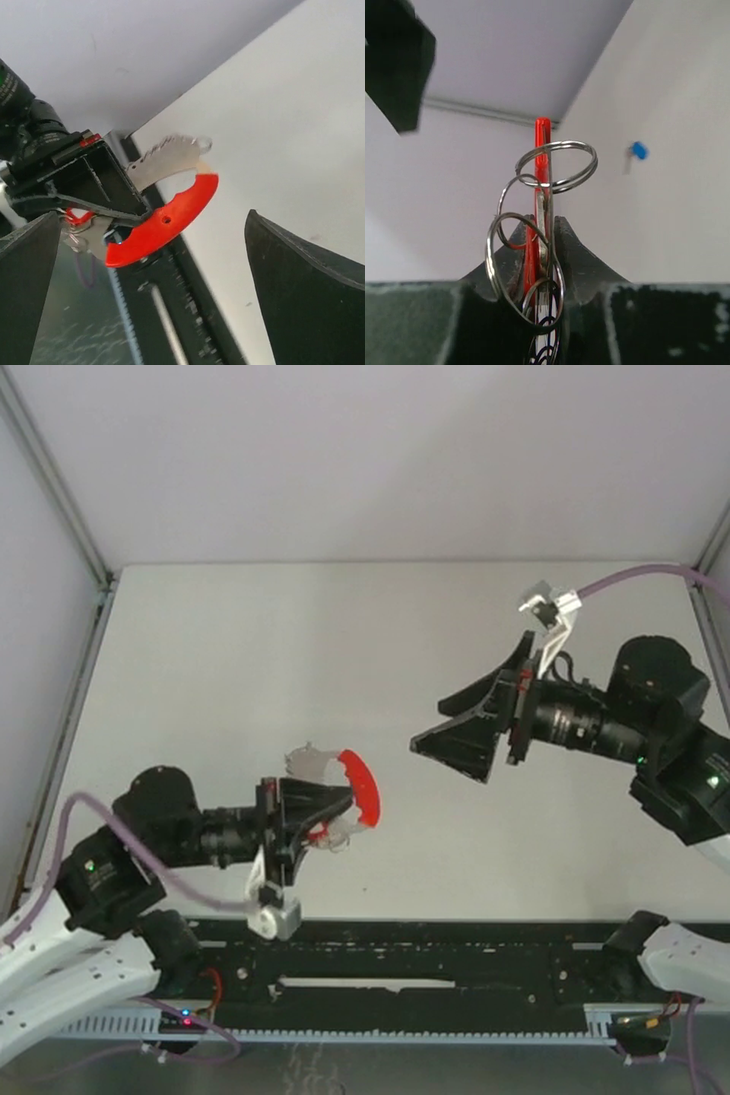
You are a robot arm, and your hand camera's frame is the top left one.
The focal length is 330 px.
please estimate depth for point (229, 230)
I need it in mm. Just the number.
571

What's the straight distance from point (229, 230) over to point (311, 170)? I need it in mm. Just the number.
167

Camera distance of point (49, 302)? I need it in mm. Just the number.
668

How far back from the lens is point (99, 77)? I need it in mm. Just the number.
757

Please determine how far apart point (7, 216) and point (49, 302) are. I need it in mm. Just the number.
446

depth check: point (27, 240) beyond point (7, 216)?
Nope

which one closer to camera, point (311, 170) or point (108, 125)?
point (311, 170)

Estimate, in the real 3D scene, the distance from point (27, 240) to point (108, 125). I need it in mm. Just the number.
781

